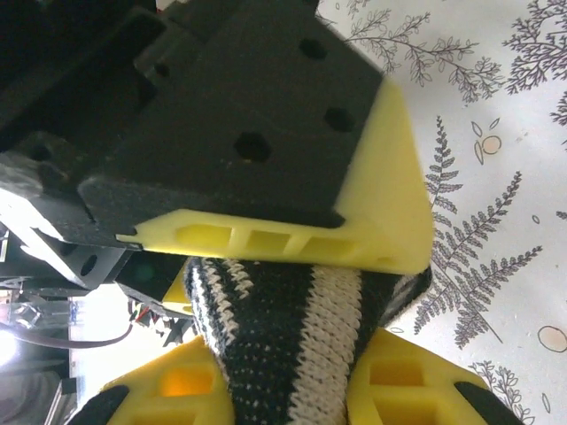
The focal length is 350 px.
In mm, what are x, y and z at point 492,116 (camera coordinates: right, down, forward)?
(83, -39, 138)

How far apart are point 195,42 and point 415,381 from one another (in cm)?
8.1

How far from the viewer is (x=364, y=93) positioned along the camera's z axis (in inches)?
2.65

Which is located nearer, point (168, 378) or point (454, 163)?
point (168, 378)

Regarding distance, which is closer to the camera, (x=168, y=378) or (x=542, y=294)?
(x=168, y=378)

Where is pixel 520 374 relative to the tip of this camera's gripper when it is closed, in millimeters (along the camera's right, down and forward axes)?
(82, 22, 28)

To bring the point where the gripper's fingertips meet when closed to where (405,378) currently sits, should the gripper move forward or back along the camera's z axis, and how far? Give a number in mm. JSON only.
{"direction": "back", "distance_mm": 21}

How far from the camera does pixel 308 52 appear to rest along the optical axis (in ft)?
0.223

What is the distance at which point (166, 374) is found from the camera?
70mm

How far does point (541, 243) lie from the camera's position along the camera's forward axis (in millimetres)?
121

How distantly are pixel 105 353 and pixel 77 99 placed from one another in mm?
596

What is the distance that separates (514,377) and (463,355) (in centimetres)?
1.8

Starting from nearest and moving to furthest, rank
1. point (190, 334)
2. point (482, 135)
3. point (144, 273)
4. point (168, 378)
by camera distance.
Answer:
point (168, 378)
point (144, 273)
point (482, 135)
point (190, 334)

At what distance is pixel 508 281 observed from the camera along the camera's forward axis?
0.127m

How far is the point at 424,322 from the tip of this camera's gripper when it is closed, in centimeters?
8.4

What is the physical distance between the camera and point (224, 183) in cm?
5.2

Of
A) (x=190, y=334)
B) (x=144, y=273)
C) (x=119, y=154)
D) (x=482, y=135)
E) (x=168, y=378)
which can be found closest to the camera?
(x=119, y=154)

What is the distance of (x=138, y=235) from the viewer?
60mm

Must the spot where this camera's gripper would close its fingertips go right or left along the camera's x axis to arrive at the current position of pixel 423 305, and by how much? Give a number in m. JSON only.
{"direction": "right", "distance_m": 0.059}

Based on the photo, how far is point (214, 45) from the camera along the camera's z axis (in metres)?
0.062

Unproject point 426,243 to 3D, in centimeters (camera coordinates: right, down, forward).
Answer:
(2.9, 0.7, 7.2)

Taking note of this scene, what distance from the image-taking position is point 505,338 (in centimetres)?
12.6

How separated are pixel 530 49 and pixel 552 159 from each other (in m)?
0.045

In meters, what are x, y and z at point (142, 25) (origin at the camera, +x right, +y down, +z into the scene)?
(-0.029, -0.037, 0.068)

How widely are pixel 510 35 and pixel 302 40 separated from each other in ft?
0.378

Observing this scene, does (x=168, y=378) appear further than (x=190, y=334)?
No

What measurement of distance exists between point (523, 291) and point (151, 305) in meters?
0.130
